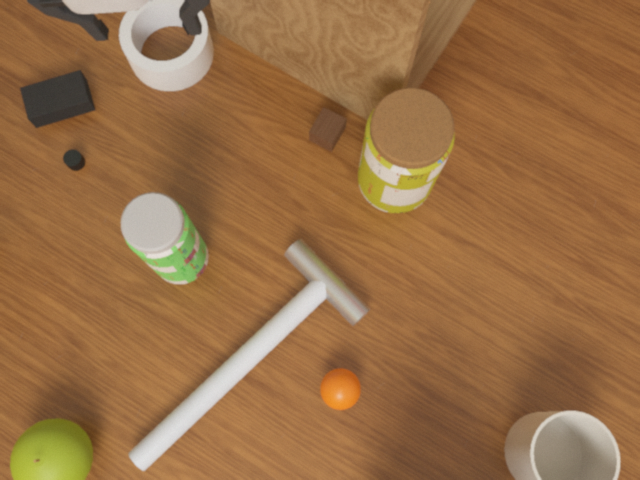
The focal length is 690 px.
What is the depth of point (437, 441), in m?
0.738
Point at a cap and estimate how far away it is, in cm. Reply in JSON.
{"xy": [74, 160], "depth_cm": 79.8}
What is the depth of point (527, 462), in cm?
65.8
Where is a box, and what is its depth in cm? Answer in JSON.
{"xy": [57, 99], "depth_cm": 80.5}
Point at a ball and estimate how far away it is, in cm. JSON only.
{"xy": [340, 389], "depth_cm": 70.8}
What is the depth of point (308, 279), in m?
0.765
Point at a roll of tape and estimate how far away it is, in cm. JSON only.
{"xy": [171, 70], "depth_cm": 79.3}
